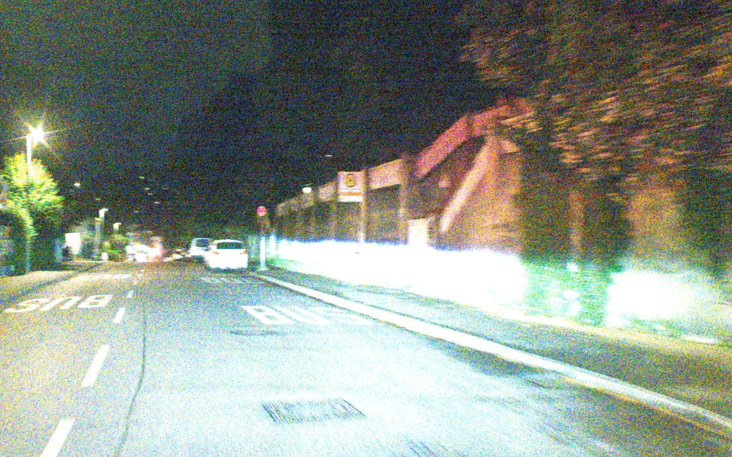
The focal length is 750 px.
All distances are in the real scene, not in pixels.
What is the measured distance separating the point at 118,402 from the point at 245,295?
1314 centimetres

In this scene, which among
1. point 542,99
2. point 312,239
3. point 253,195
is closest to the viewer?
point 542,99

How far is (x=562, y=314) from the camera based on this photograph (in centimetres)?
1298

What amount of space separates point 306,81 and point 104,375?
754 inches

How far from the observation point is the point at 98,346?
10.7m

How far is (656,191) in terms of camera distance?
11.3m

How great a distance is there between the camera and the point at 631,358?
888cm

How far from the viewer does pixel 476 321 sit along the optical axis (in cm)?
1287

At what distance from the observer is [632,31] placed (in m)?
10.6

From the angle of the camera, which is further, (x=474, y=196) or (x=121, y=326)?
(x=474, y=196)

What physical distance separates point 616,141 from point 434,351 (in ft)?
13.3

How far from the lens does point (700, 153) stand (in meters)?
9.49

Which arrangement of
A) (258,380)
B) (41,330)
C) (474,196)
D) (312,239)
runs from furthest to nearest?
1. (312,239)
2. (474,196)
3. (41,330)
4. (258,380)

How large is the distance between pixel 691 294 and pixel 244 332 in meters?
6.73

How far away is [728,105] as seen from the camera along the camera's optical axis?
961cm

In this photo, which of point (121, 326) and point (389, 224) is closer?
point (121, 326)

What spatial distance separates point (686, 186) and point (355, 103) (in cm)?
1488

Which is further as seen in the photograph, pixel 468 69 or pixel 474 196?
pixel 468 69

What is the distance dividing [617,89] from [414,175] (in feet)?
35.6

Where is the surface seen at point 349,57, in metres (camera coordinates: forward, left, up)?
(23.81, 0.53, 5.18)

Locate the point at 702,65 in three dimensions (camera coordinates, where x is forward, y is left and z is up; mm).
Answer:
(9734, -4308, 1990)

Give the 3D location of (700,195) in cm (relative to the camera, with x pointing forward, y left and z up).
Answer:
(1001, -440, 42)

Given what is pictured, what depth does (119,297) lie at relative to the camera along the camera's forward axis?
64.9ft
